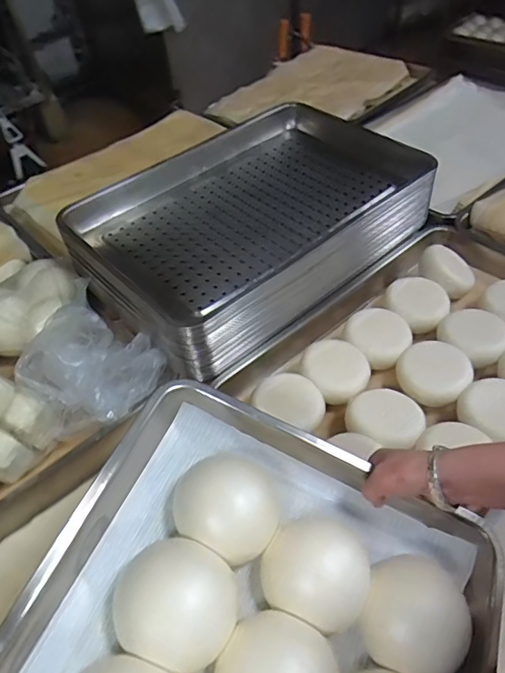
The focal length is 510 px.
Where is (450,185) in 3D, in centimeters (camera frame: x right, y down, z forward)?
(54.7, -41.8, 140.4)

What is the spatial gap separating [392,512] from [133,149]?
3.567 ft

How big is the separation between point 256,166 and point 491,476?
78.4 cm

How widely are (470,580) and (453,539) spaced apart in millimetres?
40

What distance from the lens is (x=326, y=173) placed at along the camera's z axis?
1.01 meters

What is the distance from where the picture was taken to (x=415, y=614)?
0.46 m

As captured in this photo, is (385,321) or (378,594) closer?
(378,594)

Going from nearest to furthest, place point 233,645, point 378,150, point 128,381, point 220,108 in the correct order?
point 233,645
point 128,381
point 378,150
point 220,108

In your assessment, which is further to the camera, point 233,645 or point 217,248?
point 217,248

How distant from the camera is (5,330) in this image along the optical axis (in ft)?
2.74

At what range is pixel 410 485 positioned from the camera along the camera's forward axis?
481 millimetres

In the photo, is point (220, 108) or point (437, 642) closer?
point (437, 642)

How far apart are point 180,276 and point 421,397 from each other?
1.365ft

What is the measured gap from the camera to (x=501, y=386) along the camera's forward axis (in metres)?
0.69

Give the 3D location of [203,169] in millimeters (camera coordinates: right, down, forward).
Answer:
(-99, -334, 1014)

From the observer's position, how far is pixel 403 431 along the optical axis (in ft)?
2.20

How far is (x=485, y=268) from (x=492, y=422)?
35.8 centimetres

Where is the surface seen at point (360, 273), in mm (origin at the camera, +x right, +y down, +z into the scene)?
(192, -113, 909)

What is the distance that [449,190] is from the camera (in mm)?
1433

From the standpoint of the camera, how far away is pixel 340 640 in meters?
0.48

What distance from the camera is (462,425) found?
0.66 meters

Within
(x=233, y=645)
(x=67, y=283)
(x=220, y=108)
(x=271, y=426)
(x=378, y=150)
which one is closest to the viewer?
(x=233, y=645)

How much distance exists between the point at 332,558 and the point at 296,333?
43.9 cm
